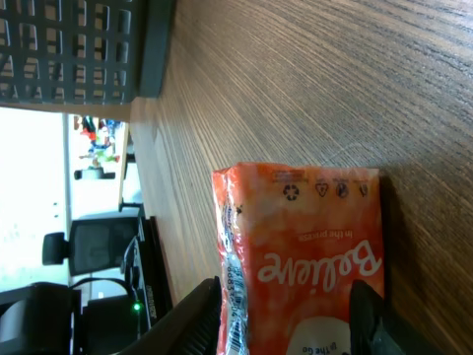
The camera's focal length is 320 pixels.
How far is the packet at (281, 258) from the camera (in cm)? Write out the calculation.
Physical span ≈ 4.9 cm
Edges: (221, 258), (381, 258)
Span in pixels = 381 - 221 = 160 px
Depth = focal length * physical span / span in pixels = 320 * 4.9 / 160 = 9.8 cm
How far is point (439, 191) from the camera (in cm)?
9.3
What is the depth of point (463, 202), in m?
0.087
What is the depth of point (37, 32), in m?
0.336
